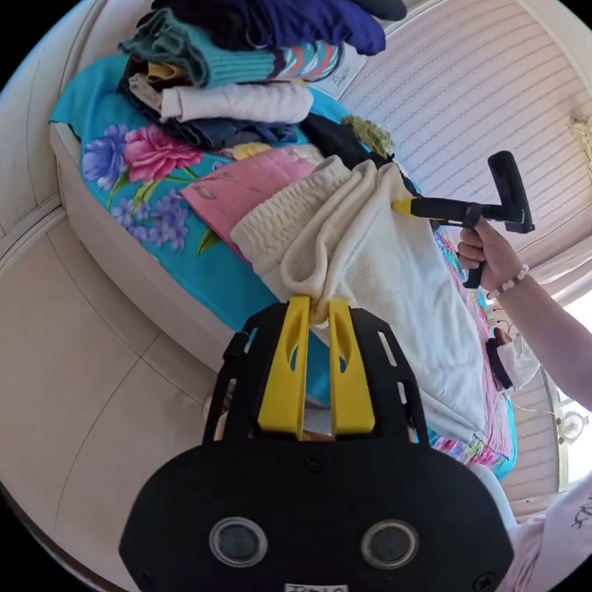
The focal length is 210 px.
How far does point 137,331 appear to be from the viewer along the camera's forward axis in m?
0.654

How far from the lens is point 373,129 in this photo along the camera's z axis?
120.0 centimetres

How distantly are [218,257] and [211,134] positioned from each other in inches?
7.64

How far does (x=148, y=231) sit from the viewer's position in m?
0.258

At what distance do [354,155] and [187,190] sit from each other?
552 millimetres

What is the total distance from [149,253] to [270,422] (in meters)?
0.300

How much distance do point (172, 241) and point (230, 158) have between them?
168 mm

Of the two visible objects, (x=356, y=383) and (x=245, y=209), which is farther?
(x=245, y=209)

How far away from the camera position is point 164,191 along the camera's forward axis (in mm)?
250

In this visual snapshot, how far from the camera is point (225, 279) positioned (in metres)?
0.277

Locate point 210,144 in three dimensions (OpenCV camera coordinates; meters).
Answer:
(-0.138, -0.228, 0.265)

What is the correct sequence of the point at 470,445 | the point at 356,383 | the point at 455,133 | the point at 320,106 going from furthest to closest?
1. the point at 455,133
2. the point at 320,106
3. the point at 470,445
4. the point at 356,383

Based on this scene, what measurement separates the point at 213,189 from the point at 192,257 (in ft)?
0.315

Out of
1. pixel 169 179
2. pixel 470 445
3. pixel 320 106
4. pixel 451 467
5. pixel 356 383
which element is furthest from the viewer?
pixel 320 106

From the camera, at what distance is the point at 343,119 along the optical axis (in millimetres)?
1113

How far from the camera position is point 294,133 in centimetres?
44.7

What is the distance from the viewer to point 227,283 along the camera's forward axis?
27.8 cm

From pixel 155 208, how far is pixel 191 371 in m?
0.621

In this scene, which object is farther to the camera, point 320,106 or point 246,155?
point 320,106

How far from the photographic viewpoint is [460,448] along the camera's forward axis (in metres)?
0.438

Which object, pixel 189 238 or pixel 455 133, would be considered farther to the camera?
pixel 455 133

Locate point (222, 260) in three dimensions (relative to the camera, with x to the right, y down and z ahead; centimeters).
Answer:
(-9.8, -4.7, 27.3)

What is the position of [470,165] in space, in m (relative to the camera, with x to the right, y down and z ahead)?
(1.743, -1.373, 1.460)
